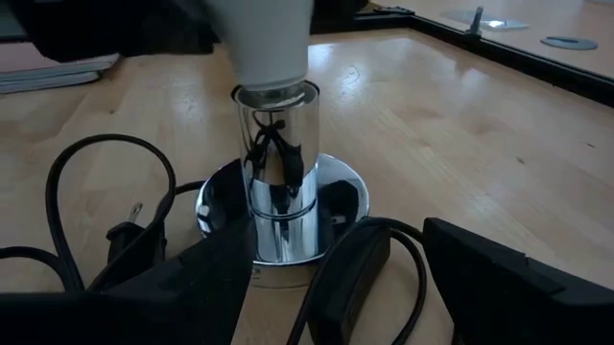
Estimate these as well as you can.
- When you look at this picture and think about how far things are from the camera, which would you say is nearer, the spot at (436,310) or the spot at (90,95)?
- the spot at (436,310)
- Which is further into the scene, the spot at (436,238) or the spot at (565,137)?
- the spot at (565,137)
- Who is nearer to the camera, the spot at (402,242) or the spot at (581,168)?
- the spot at (402,242)
